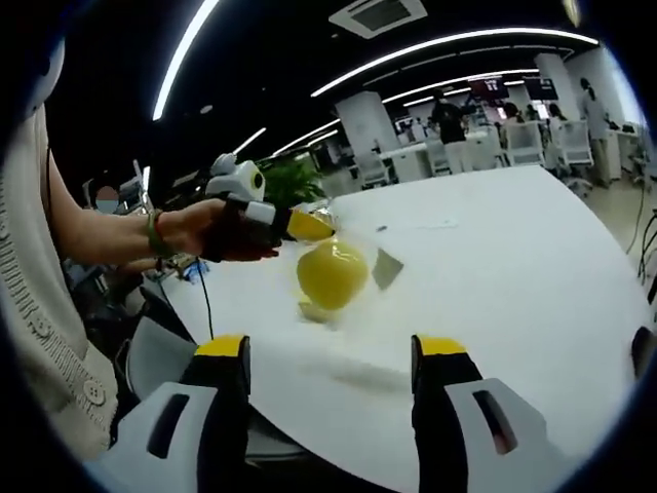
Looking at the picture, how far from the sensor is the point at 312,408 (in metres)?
0.234

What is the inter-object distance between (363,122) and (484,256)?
218.55 inches

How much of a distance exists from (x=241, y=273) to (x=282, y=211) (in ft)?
2.282

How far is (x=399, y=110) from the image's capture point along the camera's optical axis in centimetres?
474.0

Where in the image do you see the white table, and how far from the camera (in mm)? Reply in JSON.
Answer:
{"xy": [513, 267], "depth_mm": 294}

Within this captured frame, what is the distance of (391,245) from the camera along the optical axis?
57.0 cm

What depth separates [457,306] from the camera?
29.7 cm

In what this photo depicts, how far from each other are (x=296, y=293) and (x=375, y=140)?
539.5 cm

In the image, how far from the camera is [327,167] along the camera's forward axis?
17.592ft

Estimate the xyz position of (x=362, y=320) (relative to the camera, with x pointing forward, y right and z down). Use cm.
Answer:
(36.4, 5.8, 13.7)

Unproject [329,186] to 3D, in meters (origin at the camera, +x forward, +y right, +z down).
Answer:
(4.971, -0.031, -1.345)

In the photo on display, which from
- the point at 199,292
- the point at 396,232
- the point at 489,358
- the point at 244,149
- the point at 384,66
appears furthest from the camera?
the point at 244,149

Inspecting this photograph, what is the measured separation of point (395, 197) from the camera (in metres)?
0.967

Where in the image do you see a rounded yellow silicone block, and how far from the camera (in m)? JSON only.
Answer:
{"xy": [332, 273], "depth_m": 0.240}

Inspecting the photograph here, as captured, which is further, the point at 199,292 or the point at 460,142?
the point at 460,142

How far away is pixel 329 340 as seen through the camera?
1.154 feet

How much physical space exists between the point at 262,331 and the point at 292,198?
0.612 metres

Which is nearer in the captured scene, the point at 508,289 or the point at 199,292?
the point at 508,289

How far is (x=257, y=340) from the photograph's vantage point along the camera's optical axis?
417 mm
